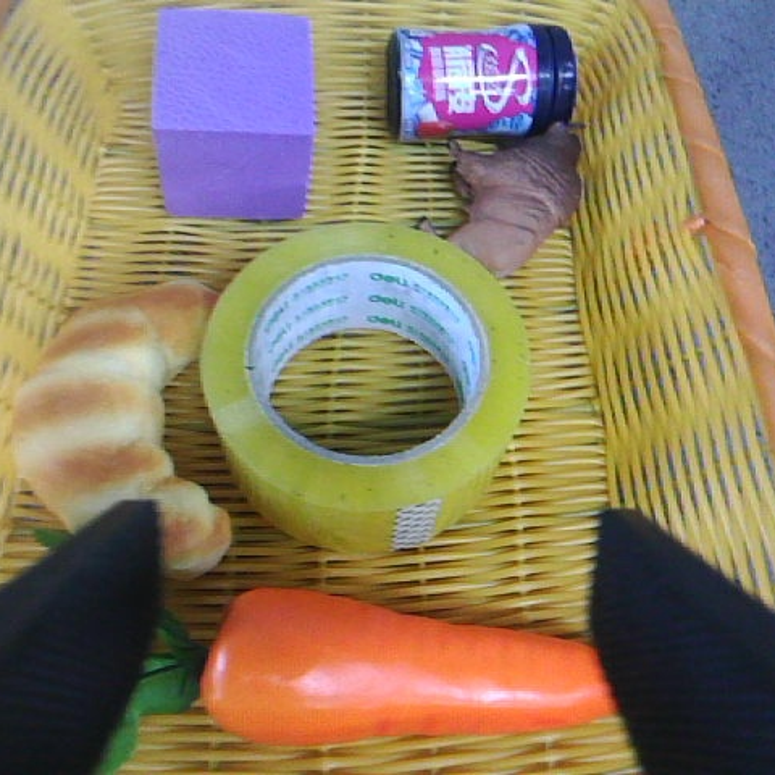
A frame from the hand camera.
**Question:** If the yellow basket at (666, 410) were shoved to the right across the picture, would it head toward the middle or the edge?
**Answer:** The edge

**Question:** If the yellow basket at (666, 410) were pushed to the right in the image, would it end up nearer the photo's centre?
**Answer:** No

